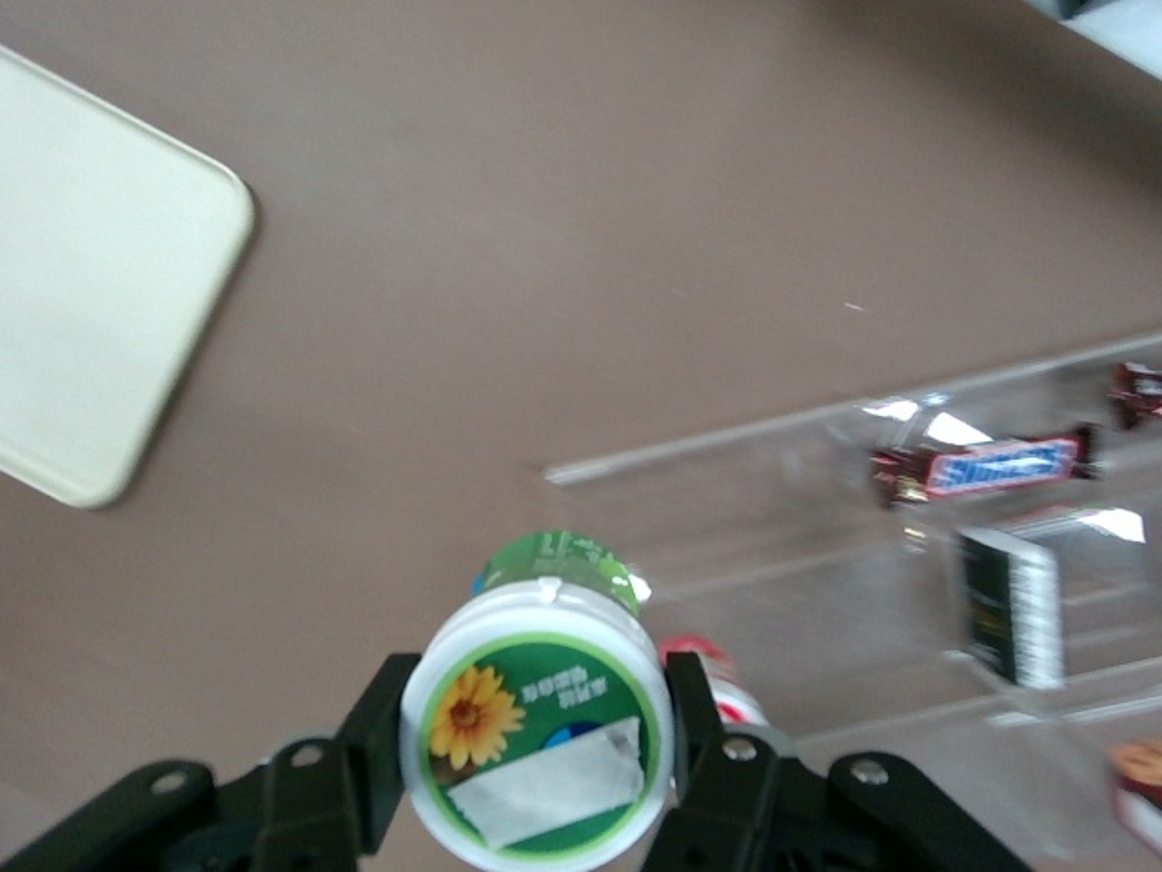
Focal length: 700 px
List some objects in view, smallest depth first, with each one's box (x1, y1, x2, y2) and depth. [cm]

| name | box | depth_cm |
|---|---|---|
| dark green box | [960, 529, 1066, 690] | 35.7 |
| white rectangular tray | [0, 47, 252, 507] | 49.3 |
| clear plastic tray | [547, 336, 1162, 868] | 49.9 |

